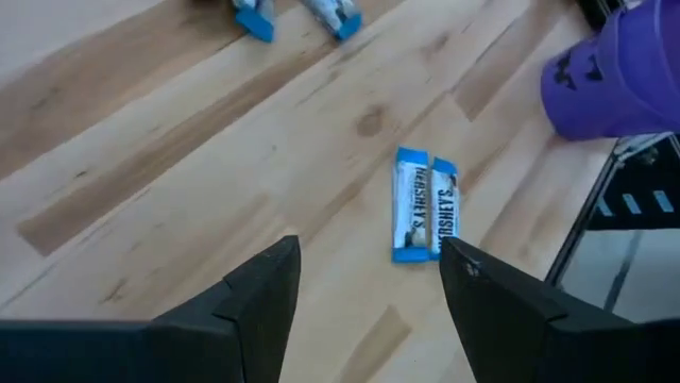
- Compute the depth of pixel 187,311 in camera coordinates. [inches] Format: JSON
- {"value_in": 2.4}
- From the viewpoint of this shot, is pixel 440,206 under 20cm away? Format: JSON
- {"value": false}
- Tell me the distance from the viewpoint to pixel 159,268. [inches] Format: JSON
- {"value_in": 8.1}
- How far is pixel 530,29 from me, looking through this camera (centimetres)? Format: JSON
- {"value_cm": 41.7}
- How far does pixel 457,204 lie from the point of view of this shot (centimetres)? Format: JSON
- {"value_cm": 31.0}
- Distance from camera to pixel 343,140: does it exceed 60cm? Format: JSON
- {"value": false}
